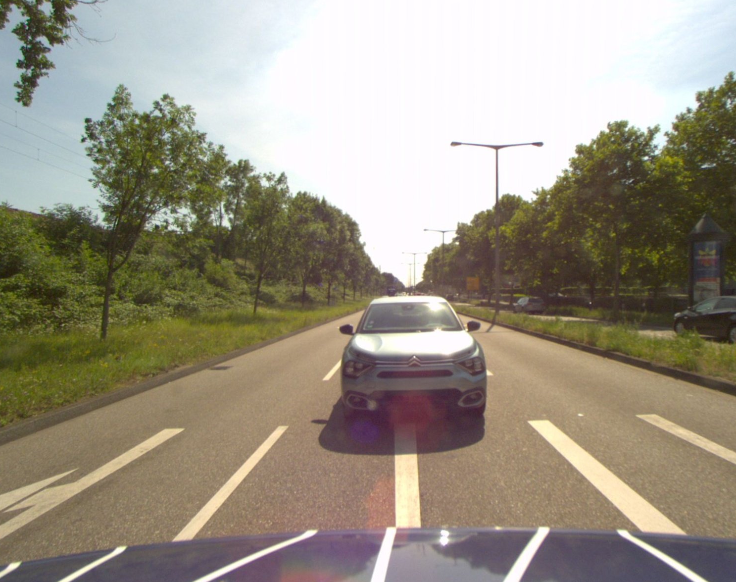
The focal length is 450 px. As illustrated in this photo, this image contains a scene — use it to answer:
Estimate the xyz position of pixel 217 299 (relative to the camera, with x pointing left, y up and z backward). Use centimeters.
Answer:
(891, -56, -2762)

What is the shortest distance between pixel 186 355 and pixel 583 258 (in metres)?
43.5

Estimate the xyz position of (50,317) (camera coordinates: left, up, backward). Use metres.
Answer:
(10.19, -0.88, -15.15)

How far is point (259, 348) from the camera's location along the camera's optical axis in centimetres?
1451

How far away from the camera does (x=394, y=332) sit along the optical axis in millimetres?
7130

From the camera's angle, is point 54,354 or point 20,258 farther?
point 20,258

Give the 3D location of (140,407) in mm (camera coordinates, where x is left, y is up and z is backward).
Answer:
(3707, -1929, -7593)

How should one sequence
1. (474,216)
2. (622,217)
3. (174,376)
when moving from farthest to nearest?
(474,216), (622,217), (174,376)

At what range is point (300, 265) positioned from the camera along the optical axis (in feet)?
87.4

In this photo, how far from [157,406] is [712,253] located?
2364cm

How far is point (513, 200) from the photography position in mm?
56013

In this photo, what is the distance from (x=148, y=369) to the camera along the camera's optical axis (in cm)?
945

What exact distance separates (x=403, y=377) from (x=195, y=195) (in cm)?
1117

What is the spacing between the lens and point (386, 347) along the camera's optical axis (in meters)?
5.76

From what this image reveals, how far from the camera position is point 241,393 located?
830cm

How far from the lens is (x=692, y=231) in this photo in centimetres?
2564

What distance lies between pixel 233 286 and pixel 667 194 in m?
27.2

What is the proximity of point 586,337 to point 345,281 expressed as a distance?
48928mm

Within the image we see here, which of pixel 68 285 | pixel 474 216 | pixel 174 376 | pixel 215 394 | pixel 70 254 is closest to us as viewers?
pixel 215 394

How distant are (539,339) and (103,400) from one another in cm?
1213

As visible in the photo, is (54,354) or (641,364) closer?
(641,364)

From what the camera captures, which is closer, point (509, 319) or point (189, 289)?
point (509, 319)

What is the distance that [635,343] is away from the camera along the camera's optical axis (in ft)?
33.2
